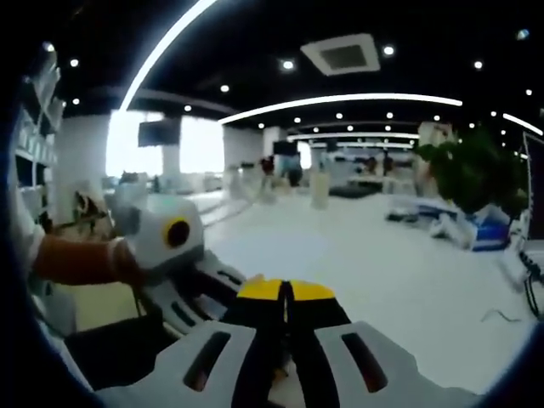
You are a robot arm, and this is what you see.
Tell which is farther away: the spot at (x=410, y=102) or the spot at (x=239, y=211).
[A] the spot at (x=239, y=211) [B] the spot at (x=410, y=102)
B
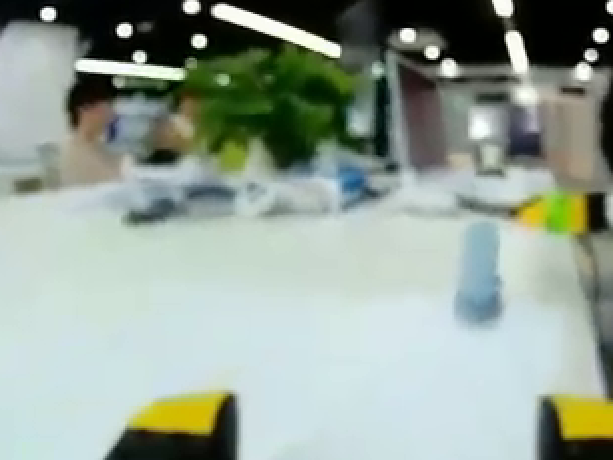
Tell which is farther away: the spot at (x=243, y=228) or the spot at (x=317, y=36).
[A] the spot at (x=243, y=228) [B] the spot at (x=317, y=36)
B
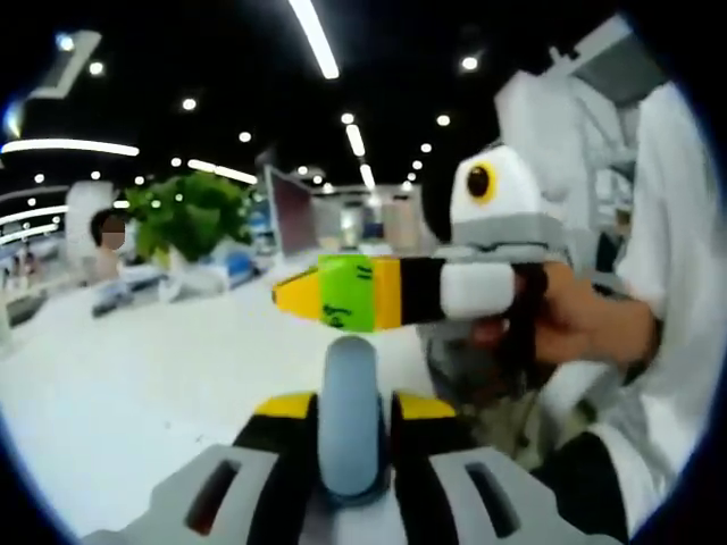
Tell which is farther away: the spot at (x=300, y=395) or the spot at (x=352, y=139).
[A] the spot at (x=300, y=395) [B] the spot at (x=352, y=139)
B
